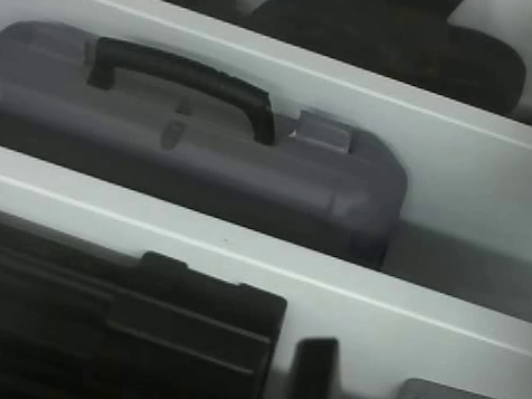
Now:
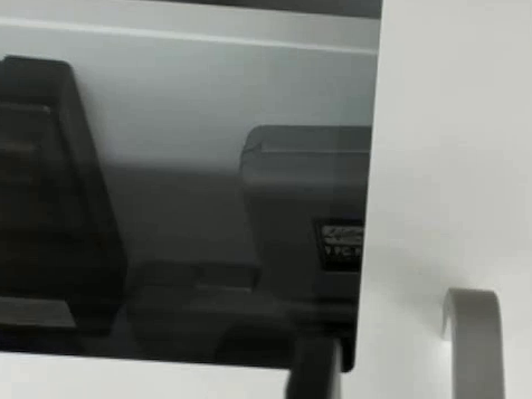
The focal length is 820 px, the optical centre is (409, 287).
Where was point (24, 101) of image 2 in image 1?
[250, 327]
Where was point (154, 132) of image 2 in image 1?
hidden
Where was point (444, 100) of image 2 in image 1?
out of view
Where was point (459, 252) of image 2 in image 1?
out of view
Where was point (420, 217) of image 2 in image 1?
out of view
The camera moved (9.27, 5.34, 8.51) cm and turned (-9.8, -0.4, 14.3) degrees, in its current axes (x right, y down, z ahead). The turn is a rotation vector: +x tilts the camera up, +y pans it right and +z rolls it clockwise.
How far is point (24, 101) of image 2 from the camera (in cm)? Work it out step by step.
Same point in image 1: (250, 327)
Lens distortion: small
Corrected for the turn = (250, 327) rotated by (9.8, 0.4, -14.3) degrees = (253, 225)
Disparity in x = 253 - 24 = 229 px
Pixels from centre = 253 - 409 = -156 px
Depth = (focal length * move right - pixels from centre * move ahead) / disparity = (820 * 9.27 - (-156) * 8.51) / 229 = (7601.4 - (-1327.56)) / 229 = 8928.96 / 229 = 39.0 cm
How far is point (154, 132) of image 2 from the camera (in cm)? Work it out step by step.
Same point in image 1: hidden, so can't triangulate
Estimated depth ~ 44.7 cm
